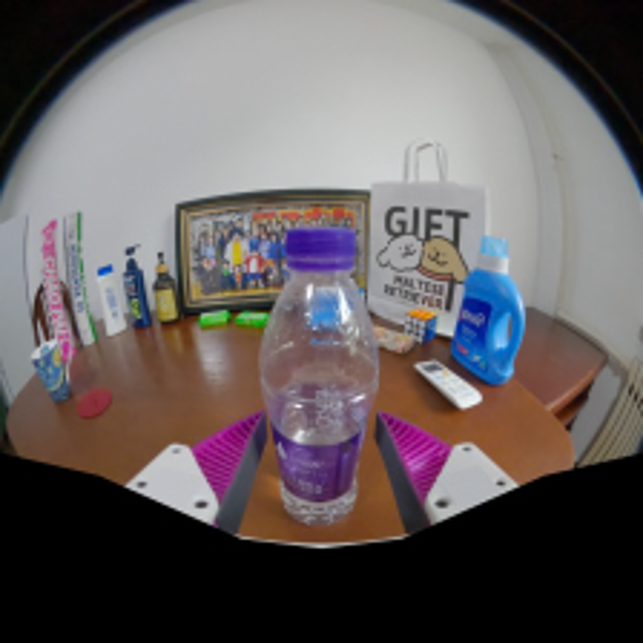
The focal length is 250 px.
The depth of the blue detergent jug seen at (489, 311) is 34.4 cm.
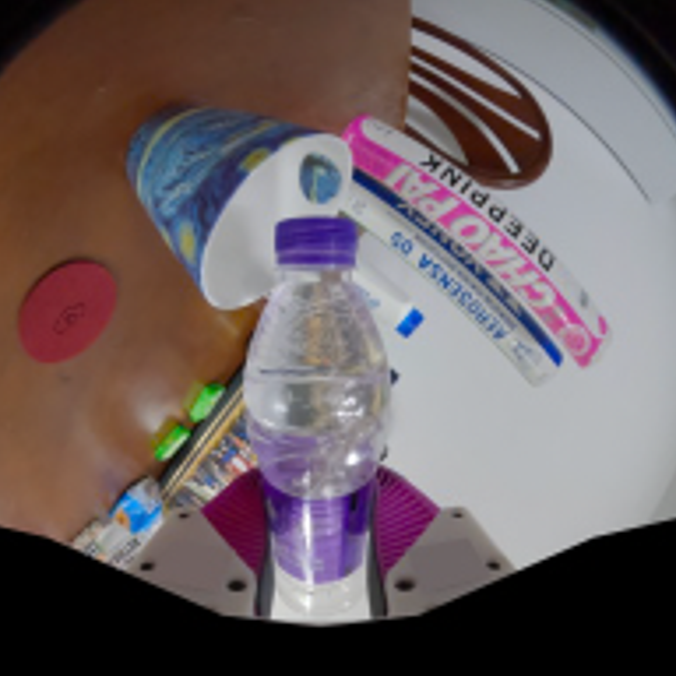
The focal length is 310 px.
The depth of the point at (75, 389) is 19.9 cm.
